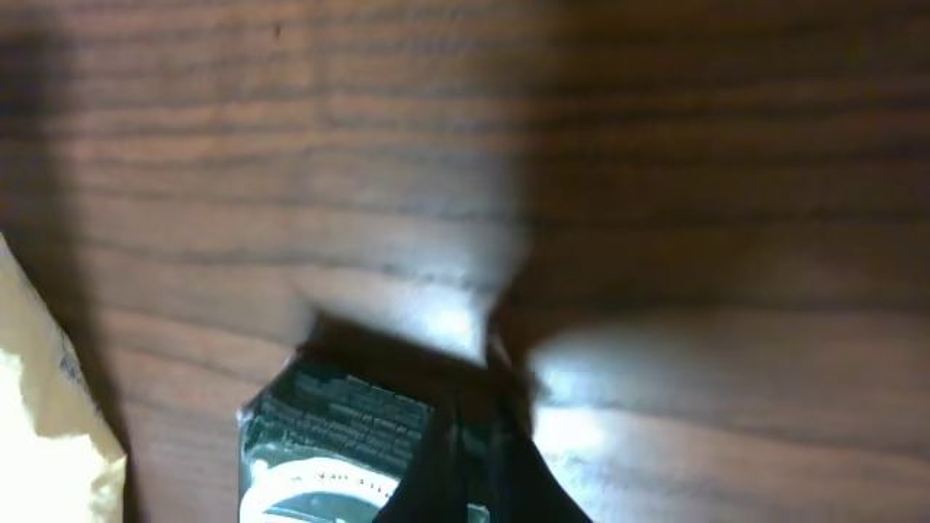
lateral correction for the green packet @ (330, 429): left
